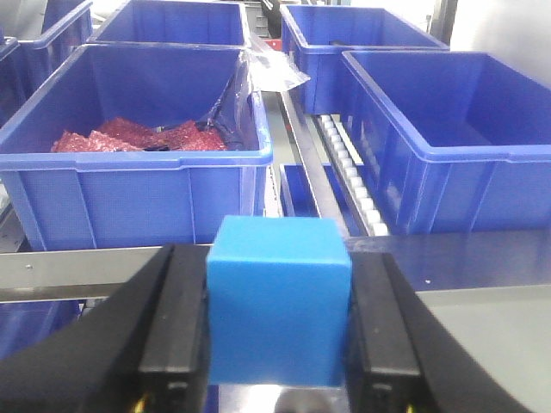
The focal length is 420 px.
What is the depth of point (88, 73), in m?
0.878
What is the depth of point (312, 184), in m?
0.748
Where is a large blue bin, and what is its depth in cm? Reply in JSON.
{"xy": [75, 201], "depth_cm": 54.9}
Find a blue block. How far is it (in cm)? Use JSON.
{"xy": [278, 271], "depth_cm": 9.6}
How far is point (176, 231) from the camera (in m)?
0.601
